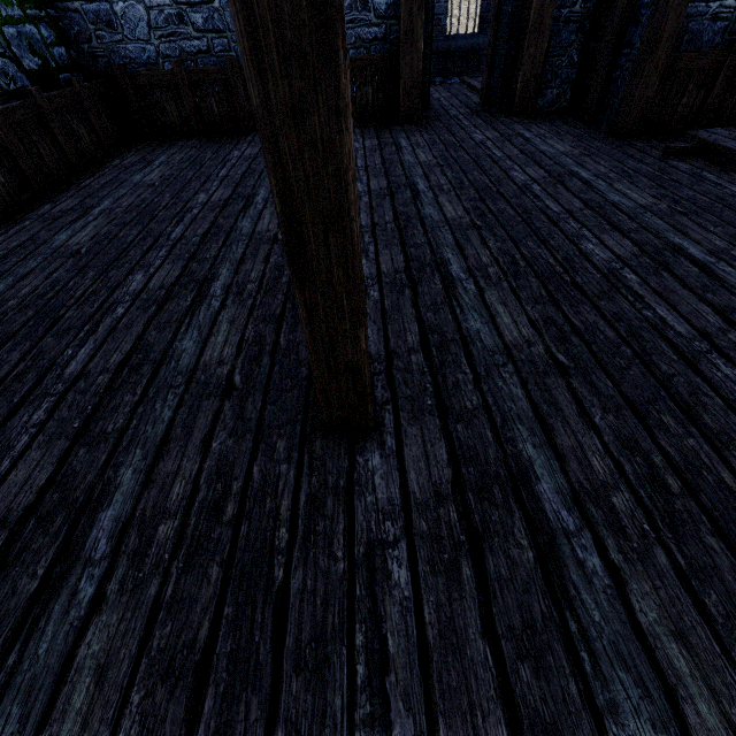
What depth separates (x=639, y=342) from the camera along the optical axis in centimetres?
233

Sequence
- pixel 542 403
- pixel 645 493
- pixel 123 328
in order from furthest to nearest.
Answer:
pixel 123 328
pixel 542 403
pixel 645 493

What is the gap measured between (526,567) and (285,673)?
95 cm

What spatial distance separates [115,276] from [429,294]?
2791 mm

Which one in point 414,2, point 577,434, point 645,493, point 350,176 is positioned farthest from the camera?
point 414,2

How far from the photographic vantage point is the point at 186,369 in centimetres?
237

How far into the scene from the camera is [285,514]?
1.65 m

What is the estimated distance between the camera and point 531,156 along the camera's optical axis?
5129 millimetres

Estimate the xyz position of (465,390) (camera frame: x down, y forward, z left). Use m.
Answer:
(0.13, 2.12, -0.56)

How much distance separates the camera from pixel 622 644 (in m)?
1.26

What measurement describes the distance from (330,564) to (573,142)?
666 cm

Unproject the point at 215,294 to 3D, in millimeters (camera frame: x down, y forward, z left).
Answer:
(-594, 2992, 1239)

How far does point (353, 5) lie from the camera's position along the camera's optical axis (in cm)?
596

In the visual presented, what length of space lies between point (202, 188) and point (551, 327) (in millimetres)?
4730

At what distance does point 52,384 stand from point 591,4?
9.05 meters

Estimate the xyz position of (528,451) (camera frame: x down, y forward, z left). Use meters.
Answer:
(0.41, 1.81, -0.79)

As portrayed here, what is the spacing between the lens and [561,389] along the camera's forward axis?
2082 mm

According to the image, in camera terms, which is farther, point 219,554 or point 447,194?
point 447,194

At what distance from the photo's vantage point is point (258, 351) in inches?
96.8

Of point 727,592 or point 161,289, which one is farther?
point 161,289

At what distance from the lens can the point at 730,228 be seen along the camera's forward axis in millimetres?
3334

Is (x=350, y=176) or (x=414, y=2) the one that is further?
(x=414, y=2)

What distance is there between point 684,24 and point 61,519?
26.6 feet
